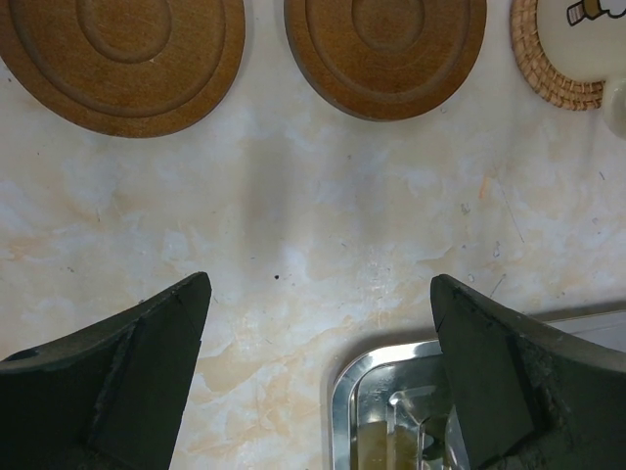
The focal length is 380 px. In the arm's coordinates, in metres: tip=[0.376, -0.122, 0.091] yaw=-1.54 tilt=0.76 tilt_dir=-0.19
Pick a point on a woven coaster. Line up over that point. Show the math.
Woven coaster: at (565, 93)
Where the gripper would land: (296, 252)
Offset right in the picture ≈ 0.169 m
Offset up in the picture ≈ 0.094 m
Picture right, in the arm's axes = (cos(yaw), sin(yaw)) = (cos(-1.54), sin(-1.54)) = (0.031, -1.000)
Picture up, in the arm's axes = (-sin(yaw), cos(yaw)) = (1.000, 0.031)
Move = offset right * picture right + offset up * picture up = 0.169 * (0.031, -1.000) + 0.094 * (1.000, 0.031) = (0.099, -0.166) m
Target = tip + move = (0.376, -0.122) + (0.099, -0.166) = (0.475, -0.288) m
Length of the move = sqrt(0.099^2 + (-0.166)^2) = 0.193 m
Lined up before the move (within 0.02 m)? 0.193 >= 0.02, so no
